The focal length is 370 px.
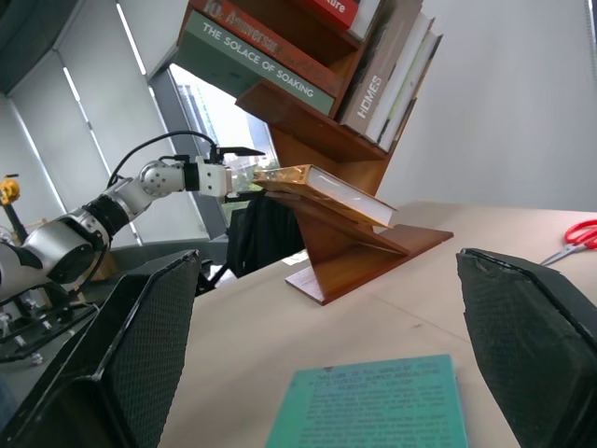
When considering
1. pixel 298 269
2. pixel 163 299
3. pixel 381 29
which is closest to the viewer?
pixel 163 299

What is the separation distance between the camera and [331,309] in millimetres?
541

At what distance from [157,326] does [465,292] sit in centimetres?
7.7

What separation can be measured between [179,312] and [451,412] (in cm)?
26.2

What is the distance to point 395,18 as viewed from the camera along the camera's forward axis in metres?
0.560

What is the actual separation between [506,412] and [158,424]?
7.2 centimetres

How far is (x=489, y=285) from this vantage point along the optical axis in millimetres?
84

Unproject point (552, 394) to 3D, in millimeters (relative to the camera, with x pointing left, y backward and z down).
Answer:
(-45, -63, 30)

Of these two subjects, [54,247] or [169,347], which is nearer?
[169,347]

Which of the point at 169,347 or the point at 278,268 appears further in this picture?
the point at 278,268

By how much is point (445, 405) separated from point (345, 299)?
287 mm

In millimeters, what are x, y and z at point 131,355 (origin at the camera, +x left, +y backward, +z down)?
(27, -62, 23)

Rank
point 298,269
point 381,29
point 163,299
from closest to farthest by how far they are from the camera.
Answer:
1. point 163,299
2. point 381,29
3. point 298,269

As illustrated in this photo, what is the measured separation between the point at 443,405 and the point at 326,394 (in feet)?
0.345

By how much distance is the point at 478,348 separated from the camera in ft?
0.290

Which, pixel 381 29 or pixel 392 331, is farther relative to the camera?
pixel 381 29

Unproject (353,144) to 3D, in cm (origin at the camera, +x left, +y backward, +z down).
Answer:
(-10.0, -60.1, -12.8)

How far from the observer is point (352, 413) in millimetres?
303

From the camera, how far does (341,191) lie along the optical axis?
0.497 metres

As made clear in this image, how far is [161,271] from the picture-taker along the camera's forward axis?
8.1 centimetres

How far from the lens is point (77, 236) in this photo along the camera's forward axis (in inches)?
19.04

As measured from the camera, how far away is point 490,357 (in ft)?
0.274
